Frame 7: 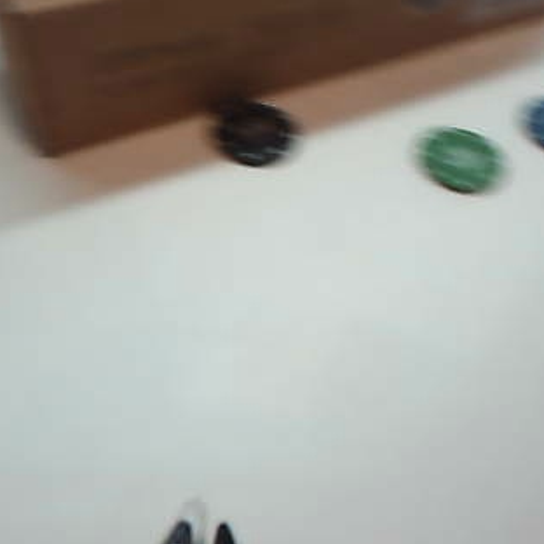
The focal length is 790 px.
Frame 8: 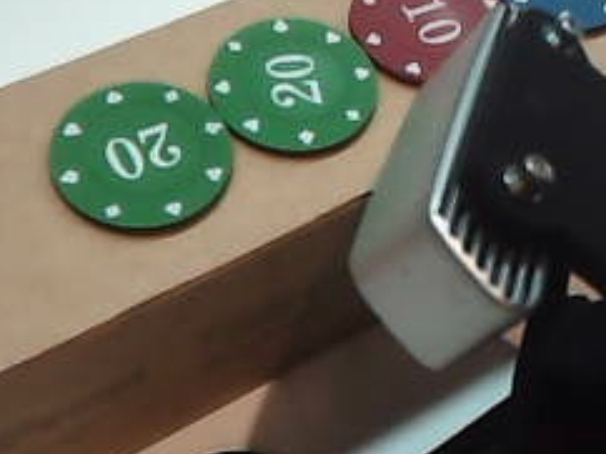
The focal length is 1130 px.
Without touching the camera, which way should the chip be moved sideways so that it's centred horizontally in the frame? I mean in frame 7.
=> left
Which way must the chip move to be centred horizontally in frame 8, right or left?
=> right
